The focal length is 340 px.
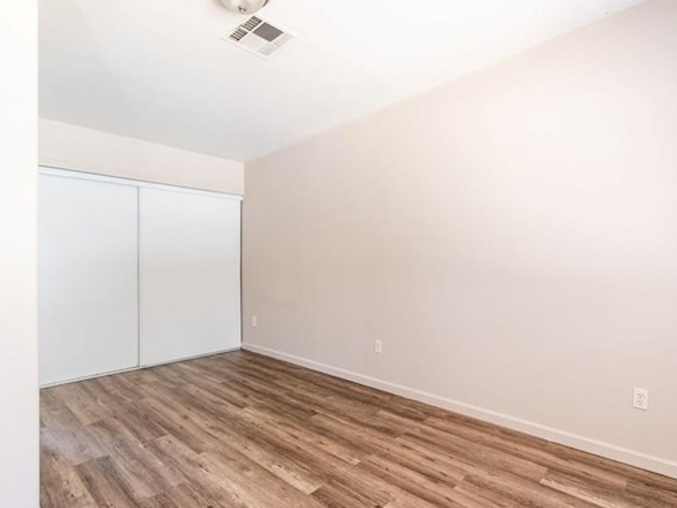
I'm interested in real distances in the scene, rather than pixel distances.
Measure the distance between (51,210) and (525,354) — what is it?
4.23m

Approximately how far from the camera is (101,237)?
362 centimetres

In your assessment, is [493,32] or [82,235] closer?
[493,32]

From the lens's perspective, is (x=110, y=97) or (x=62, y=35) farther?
(x=110, y=97)

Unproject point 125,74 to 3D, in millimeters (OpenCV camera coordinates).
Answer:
(-1510, -1284, 2588)

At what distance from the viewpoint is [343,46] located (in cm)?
221

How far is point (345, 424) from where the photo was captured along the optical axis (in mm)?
2382

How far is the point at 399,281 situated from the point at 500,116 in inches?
57.5

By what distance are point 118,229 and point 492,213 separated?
3.66 meters

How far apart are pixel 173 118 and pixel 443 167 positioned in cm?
254

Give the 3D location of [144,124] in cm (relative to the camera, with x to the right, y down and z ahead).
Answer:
(-185, -125, 345)

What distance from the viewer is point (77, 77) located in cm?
262

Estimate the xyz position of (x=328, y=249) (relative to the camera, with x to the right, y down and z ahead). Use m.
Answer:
(-0.08, -0.04, 3.50)

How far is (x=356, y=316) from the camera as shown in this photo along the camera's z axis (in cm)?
321

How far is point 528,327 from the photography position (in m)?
2.15

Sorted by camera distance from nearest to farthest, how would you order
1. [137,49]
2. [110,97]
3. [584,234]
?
[584,234]
[137,49]
[110,97]

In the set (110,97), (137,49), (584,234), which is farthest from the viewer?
(110,97)

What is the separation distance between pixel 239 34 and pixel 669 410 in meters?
3.24

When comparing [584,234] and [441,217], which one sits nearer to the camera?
[584,234]

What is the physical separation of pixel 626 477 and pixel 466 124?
94.0 inches

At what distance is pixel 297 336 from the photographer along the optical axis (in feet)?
12.5

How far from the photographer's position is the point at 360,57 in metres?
2.32

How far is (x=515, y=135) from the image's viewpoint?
223cm
